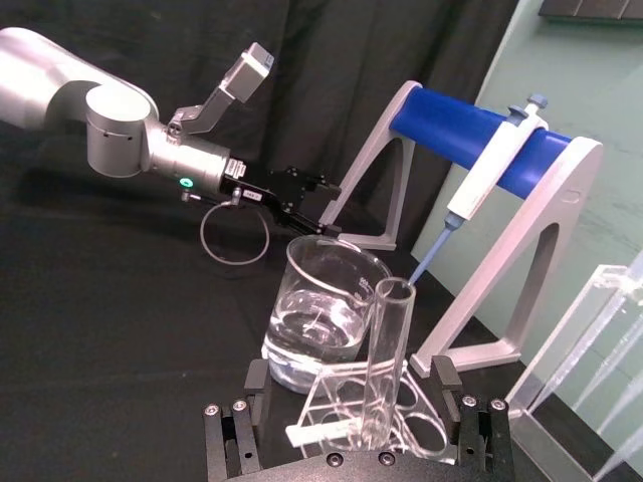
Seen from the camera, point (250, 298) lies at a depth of 45.9 cm.
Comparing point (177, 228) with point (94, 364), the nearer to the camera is point (94, 364).
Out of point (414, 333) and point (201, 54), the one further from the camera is point (201, 54).
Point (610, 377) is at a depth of 69.0 cm.
